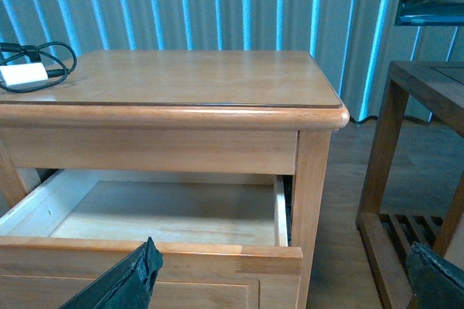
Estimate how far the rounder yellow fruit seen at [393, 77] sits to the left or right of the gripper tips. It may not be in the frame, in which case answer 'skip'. skip
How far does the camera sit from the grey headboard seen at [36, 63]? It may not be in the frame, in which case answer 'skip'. skip
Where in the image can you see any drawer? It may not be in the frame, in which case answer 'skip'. [156, 212]
